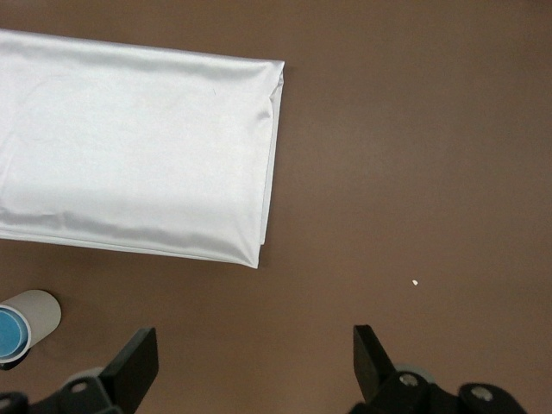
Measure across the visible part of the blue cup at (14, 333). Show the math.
Actual size ~ 6.6 cm
Edge pixels: (14, 312), (14, 355)
Size in the image = 355 - 312 = 43 px
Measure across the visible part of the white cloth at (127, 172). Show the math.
Actual size ~ 34.6 cm
Edge pixels: (119, 250), (142, 47)
Size in the image = sqrt((142 - 119)**2 + (250 - 47)**2) = 204 px
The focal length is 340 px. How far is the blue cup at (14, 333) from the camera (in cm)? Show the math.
Distance from the camera = focal length * actual size / size in the image = 340 * 6.6 / 43 = 52.2 cm
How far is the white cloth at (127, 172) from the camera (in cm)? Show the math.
Distance from the camera = focal length * actual size / size in the image = 340 * 34.6 / 204 = 57.7 cm
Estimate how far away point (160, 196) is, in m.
0.578
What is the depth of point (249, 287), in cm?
60.0
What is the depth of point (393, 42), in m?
0.558
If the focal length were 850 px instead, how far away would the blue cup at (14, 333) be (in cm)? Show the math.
Distance from the camera = focal length * actual size / size in the image = 850 * 6.6 / 43 = 130.5 cm
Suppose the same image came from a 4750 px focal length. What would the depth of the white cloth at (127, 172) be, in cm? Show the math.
Distance from the camera = focal length * actual size / size in the image = 4750 * 34.6 / 204 = 805.6 cm
